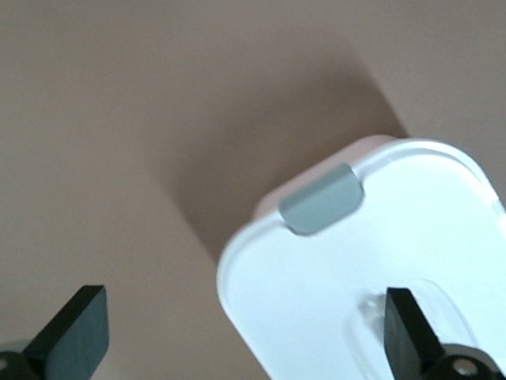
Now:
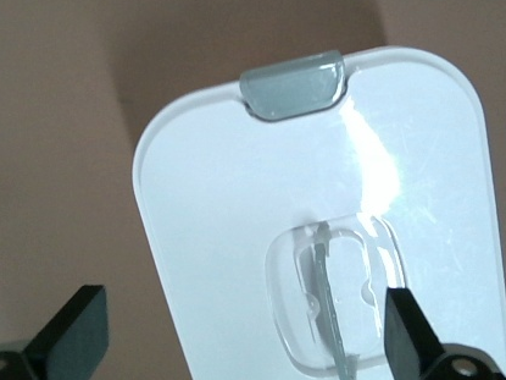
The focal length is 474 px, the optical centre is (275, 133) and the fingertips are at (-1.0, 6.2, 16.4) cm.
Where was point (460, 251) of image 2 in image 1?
[500, 284]
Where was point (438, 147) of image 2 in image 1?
[454, 211]
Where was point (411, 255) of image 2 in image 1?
[460, 298]
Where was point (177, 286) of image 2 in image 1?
[282, 375]
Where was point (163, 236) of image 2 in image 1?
[259, 341]
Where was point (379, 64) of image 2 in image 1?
[384, 164]
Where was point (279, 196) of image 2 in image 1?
[338, 285]
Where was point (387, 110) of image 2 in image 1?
[402, 197]
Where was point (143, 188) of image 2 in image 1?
[233, 312]
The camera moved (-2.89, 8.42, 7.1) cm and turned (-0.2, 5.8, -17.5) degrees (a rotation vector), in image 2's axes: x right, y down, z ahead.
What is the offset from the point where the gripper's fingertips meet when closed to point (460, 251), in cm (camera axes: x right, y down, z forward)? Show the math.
Same point in image 1: (500, 284)
Lens distortion: small
Without the rotation = (500, 284) rotated by (0.2, -5.8, 17.5) degrees = (392, 328)
Parallax in y = 328 − 251 = 77 px
Pixels from centre = 328 − 133 = 195 px
Depth = (focal length × move down − pixels from centre × move ahead) ÷ parallax = (474 × 8.42 − 195 × 7.1) ÷ 77 = (3991.08 − 1384.5) ÷ 77 = 2606.58 ÷ 77 = 33.9 cm
Right of the camera = (x − centre x) × depth ÷ focal length = (460 − 275) × 33.9 ÷ 474 = 13.2 cm
Down from the camera = (y − centre y) × depth ÷ focal length = (251 − 133) × 33.9 ÷ 474 = 8.4 cm
Offset = (right, down, depth) − fingertips = (13.2, 8.4, 33.9) − (-1.0, 6.2, 16.4) = (14.2, 2.2, 17.5) cm
Between the fingers? no
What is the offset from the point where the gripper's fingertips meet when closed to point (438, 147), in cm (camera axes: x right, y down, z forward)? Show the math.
Same point in image 1: (454, 211)
Lens distortion: small
Without the rotation = (454, 211) rotated by (0.2, -5.8, 17.5) degrees = (372, 249)
Parallax in y = 249 − 147 = 102 px
Pixels from centre = 249 − 133 = 116 px
Depth = (focal length × move down − pixels from centre × move ahead) ÷ parallax = (474 × 8.42 − 116 × 7.1) ÷ 102 = (3991.08 − 823.6) ÷ 102 = 3167.48 ÷ 102 = 31.1 cm
Right of the camera = (x − centre x) × depth ÷ focal length = (438 − 275) × 31.1 ÷ 474 = 10.7 cm
Down from the camera = (y − centre y) × depth ÷ focal length = (147 − 133) × 31.1 ÷ 474 = 0.9 cm
Offset = (right, down, depth) − fingertips = (10.7, 0.9, 31.1) − (-1.0, 6.2, 16.4) = (11.7, -5.3, 14.7) cm
Between the fingers? no
